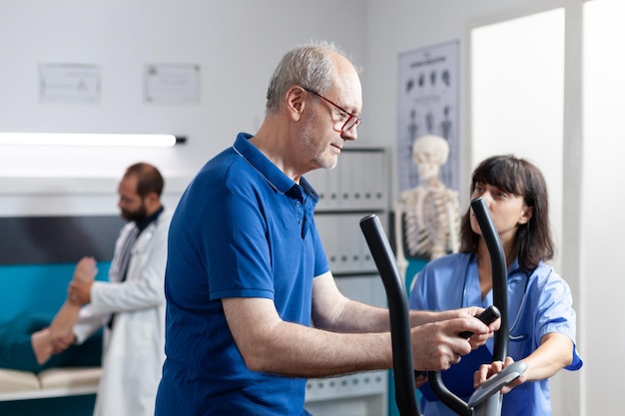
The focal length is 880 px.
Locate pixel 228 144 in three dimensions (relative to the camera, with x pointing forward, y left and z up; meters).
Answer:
(4.41, 0.42, 0.32)

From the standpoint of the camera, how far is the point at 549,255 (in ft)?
7.56

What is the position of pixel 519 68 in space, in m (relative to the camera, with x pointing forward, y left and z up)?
(3.58, -0.84, 0.57)

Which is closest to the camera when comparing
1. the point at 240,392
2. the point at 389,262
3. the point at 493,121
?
the point at 389,262

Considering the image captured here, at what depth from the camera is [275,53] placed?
14.9 ft

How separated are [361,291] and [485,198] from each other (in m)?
2.12

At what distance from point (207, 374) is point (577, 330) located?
6.07 ft

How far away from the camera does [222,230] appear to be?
5.17ft

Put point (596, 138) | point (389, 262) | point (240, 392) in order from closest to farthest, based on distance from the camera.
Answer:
point (389, 262)
point (240, 392)
point (596, 138)

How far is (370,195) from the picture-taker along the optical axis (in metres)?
4.46

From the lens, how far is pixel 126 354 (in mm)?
3641

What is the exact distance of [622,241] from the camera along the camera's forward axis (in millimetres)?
3051

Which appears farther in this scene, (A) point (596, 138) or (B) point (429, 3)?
(B) point (429, 3)

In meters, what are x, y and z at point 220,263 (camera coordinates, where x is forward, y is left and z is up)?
(1.57, 0.16, -0.10)

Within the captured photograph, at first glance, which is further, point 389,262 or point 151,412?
point 151,412

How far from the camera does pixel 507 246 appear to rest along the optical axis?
7.72 ft

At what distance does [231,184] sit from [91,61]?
2.76m

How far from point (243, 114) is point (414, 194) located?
1.03 m

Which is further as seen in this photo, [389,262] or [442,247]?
[442,247]

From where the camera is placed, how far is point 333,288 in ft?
6.59

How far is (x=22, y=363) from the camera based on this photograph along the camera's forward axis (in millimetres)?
3744

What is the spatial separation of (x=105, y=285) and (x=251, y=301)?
2.26 m

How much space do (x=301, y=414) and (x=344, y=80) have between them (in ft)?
2.26
